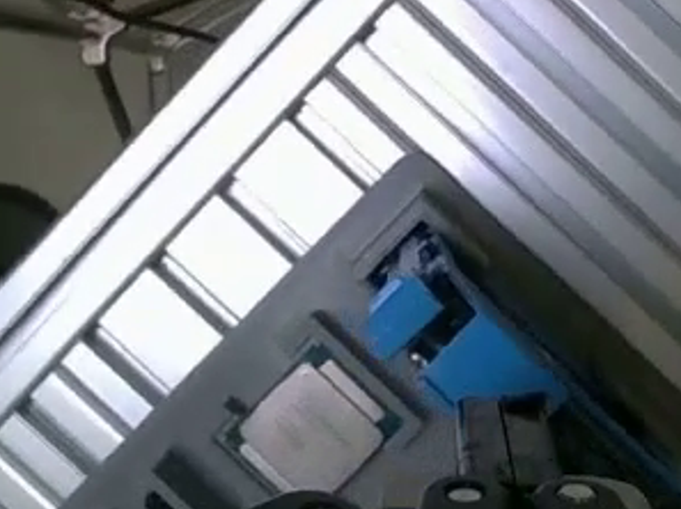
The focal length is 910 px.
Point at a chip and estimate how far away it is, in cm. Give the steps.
Pixel: (312, 425)
Edge pixels: (272, 473), (360, 386)
Apparent size = √((360 − 272)² + (473 − 386)²) = 124 px
Physical size ≈ 4.5 cm
Distance = focal length × physical size ÷ apparent size = 910 × 4.5 ÷ 124 = 33.0 cm
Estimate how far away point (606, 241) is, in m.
0.35
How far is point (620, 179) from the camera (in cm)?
34.9
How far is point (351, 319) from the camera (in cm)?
33.7
